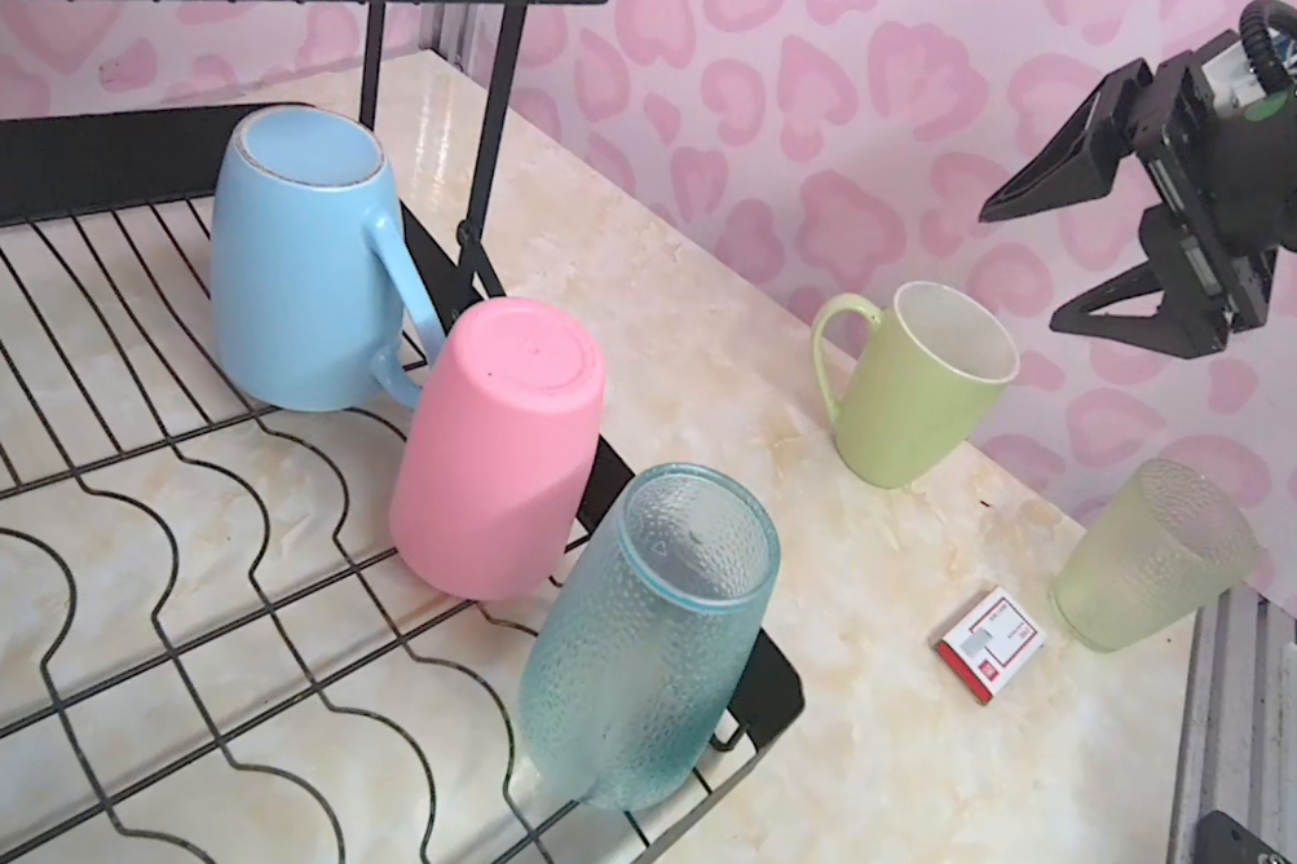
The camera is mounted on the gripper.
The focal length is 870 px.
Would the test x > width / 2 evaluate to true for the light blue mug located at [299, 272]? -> no
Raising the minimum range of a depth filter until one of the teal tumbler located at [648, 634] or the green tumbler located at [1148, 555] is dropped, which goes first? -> the teal tumbler
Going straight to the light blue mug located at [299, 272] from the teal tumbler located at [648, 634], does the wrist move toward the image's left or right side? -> left
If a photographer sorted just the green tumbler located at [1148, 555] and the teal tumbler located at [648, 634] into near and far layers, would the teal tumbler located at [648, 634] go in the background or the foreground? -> the foreground
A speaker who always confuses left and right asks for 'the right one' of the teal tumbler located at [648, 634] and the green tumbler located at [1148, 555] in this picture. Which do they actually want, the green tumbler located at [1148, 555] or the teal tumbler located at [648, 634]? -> the teal tumbler
